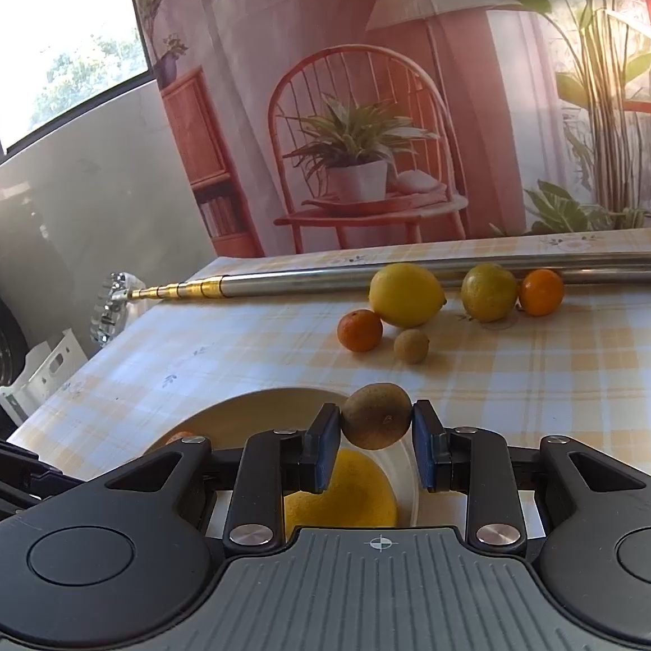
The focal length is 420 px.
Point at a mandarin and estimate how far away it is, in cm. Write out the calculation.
Position in the image: (360, 329)
Opposite edges: (337, 331), (383, 331)
Apparent span = 383 − 337 = 46 px
Real span ≈ 3.8 cm
Depth = focal length × real span ÷ apparent span = 420 × 3.8 ÷ 46 = 34.7 cm
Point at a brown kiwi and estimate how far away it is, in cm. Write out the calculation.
Position in the image: (376, 416)
Opposite edges: (362, 388), (391, 445)
Apparent span = √((391 − 362)² + (445 − 388)²) = 64 px
Real span ≈ 2.2 cm
Depth = focal length × real span ÷ apparent span = 420 × 2.2 ÷ 64 = 14.4 cm
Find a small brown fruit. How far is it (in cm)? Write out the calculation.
Position in the image: (411, 345)
Opposite edges: (393, 345), (429, 348)
Apparent span = √((429 − 393)² + (348 − 345)²) = 36 px
Real span ≈ 2.7 cm
Depth = focal length × real span ÷ apparent span = 420 × 2.7 ÷ 36 = 31.5 cm
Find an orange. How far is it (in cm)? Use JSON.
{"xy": [540, 291], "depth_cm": 32.0}
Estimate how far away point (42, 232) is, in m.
1.123
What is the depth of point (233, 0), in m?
0.715
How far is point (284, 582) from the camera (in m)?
0.047
